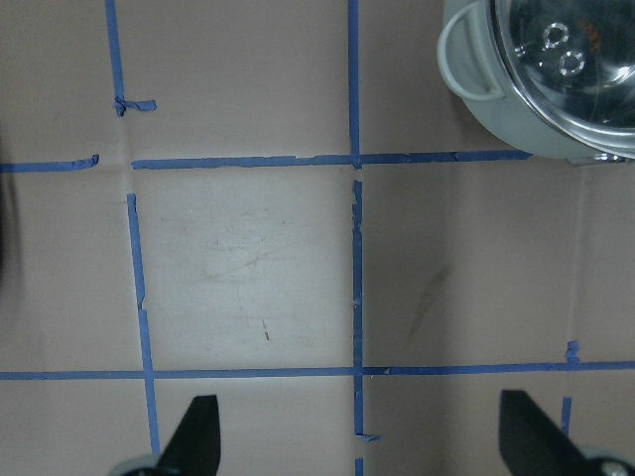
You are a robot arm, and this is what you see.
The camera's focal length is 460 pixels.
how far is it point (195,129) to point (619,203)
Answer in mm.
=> 449 mm
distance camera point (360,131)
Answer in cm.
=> 47.2 cm
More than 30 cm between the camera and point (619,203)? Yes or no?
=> yes
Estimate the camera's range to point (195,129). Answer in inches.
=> 18.7 in
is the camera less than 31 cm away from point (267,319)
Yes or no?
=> no
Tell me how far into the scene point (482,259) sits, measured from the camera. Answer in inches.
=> 19.5 in
